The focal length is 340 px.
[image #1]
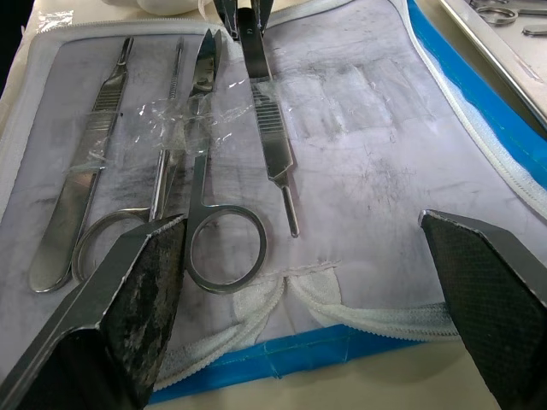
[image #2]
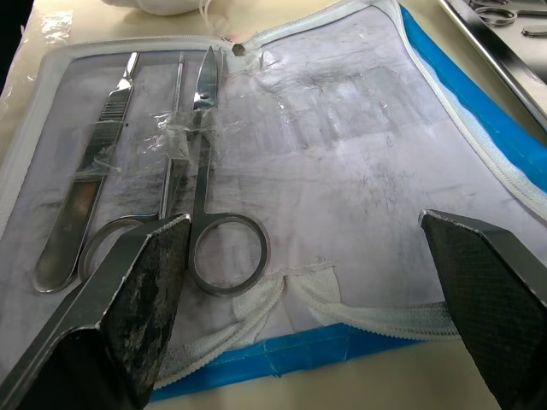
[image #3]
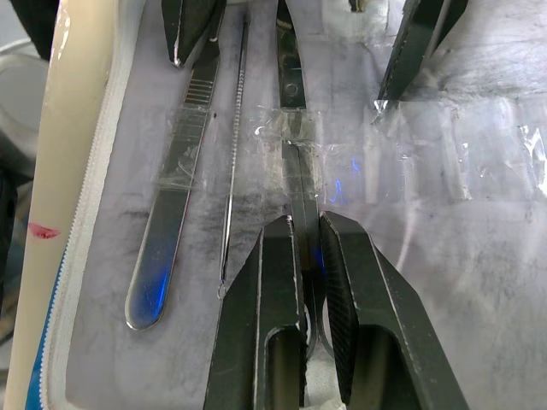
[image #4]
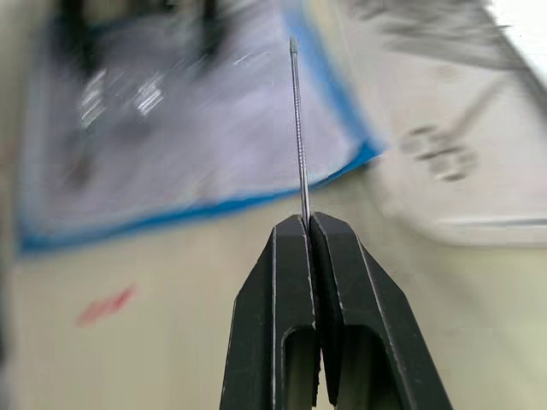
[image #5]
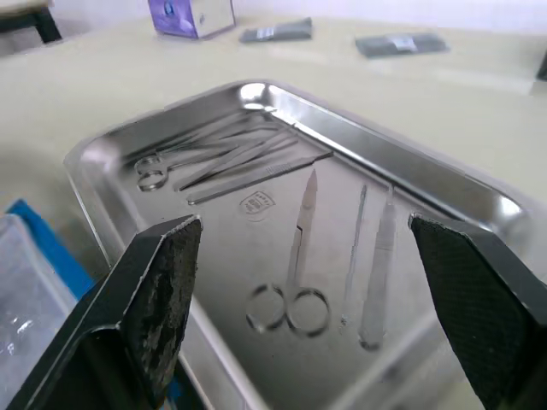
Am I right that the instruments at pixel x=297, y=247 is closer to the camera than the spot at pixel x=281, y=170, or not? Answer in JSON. {"estimate": true}
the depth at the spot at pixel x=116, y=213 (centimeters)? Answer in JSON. {"estimate_cm": 23.7}
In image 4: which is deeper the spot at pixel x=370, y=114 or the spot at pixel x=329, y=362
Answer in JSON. {"estimate": "spot at pixel x=370, y=114"}
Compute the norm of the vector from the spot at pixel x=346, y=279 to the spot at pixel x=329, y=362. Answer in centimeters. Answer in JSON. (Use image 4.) {"estimate_cm": 1.6}
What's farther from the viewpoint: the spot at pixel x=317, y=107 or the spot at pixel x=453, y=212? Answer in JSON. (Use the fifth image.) {"estimate": "spot at pixel x=317, y=107"}
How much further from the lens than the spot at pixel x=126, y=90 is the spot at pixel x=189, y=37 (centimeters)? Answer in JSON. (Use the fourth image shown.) {"estimate_cm": 2.9}
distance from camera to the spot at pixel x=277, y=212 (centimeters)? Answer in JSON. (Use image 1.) {"estimate_cm": 10.6}
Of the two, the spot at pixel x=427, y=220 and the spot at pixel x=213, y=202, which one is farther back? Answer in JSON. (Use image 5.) {"estimate": "spot at pixel x=213, y=202"}
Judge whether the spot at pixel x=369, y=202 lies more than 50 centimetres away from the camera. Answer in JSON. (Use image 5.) {"estimate": false}
